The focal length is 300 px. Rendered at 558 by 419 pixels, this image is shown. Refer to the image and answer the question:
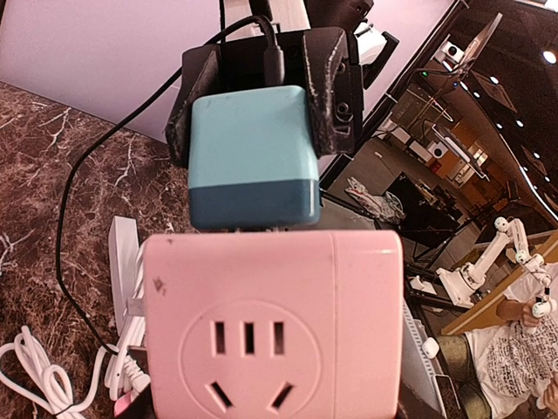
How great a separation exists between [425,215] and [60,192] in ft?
11.589

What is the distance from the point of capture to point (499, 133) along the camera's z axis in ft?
13.673

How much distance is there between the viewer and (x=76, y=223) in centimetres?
37.2

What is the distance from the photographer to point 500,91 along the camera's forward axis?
365.4 centimetres

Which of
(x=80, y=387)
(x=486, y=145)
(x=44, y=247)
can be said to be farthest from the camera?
(x=486, y=145)

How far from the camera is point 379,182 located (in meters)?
3.837

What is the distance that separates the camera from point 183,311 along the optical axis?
60 mm

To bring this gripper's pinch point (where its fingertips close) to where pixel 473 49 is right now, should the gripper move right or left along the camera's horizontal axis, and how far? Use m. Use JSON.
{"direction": "right", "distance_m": 0.476}

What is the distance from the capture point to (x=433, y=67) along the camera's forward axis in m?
0.652

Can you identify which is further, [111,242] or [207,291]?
[111,242]

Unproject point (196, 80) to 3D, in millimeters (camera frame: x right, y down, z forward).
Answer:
(-30, -52, 109)

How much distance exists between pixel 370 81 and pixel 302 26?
399mm

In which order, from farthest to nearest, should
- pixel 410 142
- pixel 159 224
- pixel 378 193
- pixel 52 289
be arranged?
pixel 378 193, pixel 410 142, pixel 159 224, pixel 52 289

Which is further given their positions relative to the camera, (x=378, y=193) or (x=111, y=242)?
(x=378, y=193)

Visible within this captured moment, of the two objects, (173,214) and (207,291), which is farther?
(173,214)

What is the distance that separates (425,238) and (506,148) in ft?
9.196

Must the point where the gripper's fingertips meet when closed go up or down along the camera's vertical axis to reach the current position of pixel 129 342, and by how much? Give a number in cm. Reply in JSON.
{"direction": "down", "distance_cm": 7.2}

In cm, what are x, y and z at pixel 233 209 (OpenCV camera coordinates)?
(-1.1, -0.1, 8.5)

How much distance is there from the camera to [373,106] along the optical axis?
72.8 cm

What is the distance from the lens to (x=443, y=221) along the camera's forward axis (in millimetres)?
3081

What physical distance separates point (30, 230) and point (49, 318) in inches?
5.19

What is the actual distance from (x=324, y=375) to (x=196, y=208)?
0.191 feet

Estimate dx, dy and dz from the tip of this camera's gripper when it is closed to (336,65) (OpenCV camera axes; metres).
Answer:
(0.023, -0.112, 0.017)

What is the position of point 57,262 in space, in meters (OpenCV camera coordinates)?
(-0.276, 0.066, 0.314)

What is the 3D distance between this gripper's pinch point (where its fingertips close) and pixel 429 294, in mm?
865

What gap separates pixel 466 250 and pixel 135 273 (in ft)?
12.719

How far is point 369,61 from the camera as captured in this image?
400mm
